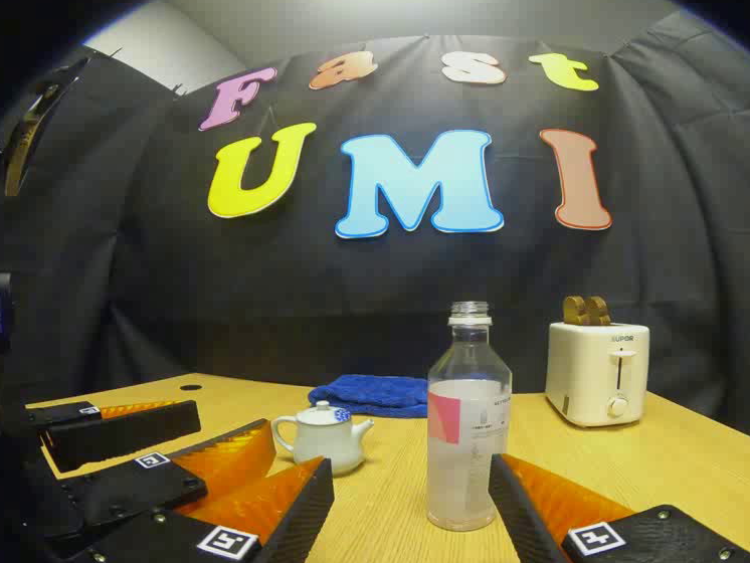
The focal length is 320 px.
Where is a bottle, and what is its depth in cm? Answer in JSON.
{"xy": [471, 378], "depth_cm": 18.3}
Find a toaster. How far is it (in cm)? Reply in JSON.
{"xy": [595, 378], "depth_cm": 36.3}
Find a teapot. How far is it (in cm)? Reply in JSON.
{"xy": [328, 435], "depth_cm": 28.1}
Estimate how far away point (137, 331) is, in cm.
59.0
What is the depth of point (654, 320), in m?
0.541
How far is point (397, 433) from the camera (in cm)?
41.1
